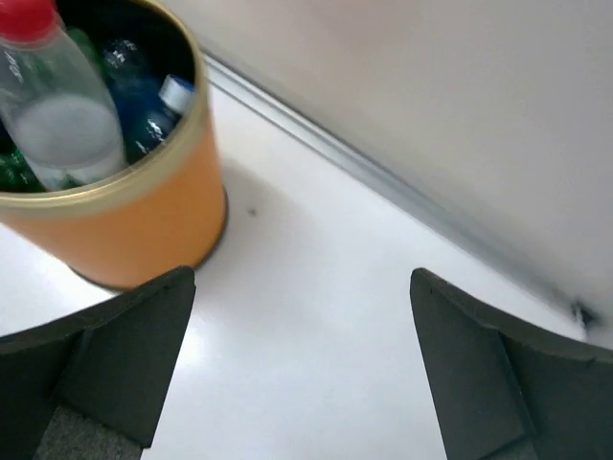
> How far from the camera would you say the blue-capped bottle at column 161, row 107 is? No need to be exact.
~37 cm.
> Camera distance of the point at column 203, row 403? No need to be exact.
~45 cm.
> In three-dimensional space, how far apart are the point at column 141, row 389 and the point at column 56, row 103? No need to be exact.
~20 cm.
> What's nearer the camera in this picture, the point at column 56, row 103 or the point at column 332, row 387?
The point at column 56, row 103.
